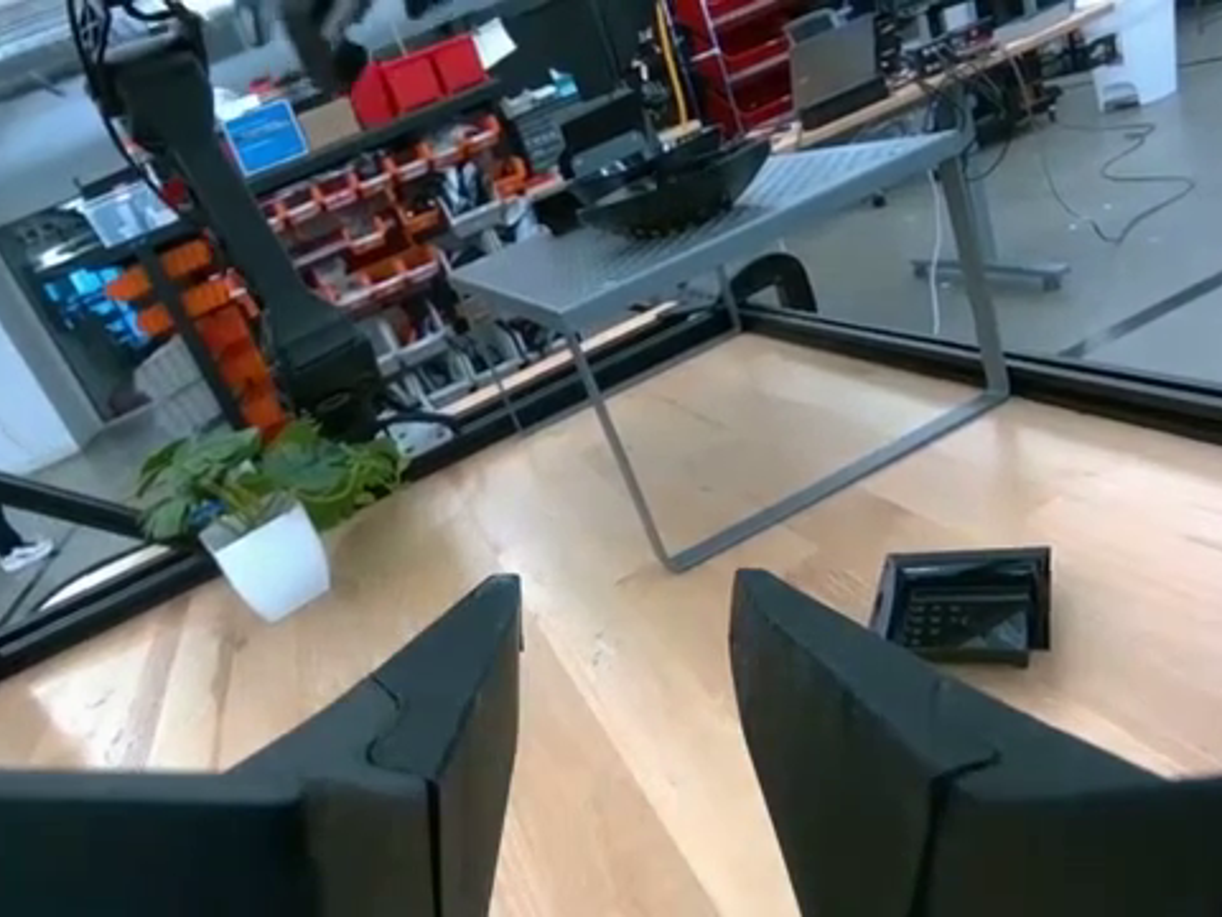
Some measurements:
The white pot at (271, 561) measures 62 millimeters across.
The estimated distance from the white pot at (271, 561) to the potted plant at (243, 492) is 50 millimeters.
